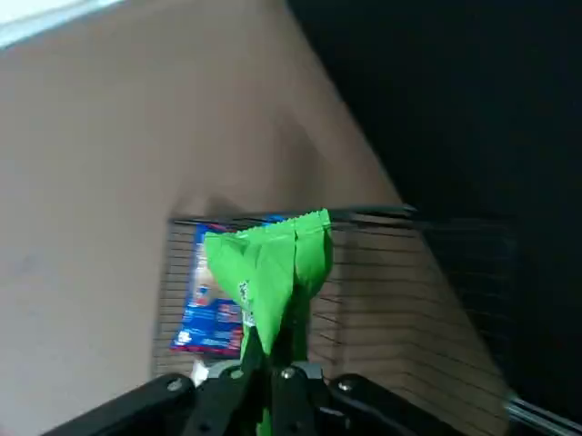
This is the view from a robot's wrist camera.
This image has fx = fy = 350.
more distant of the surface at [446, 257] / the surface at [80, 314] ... the surface at [446, 257]
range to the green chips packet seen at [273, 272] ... 0.139 m
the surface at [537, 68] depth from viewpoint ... 0.418 m
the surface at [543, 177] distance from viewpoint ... 0.498 m
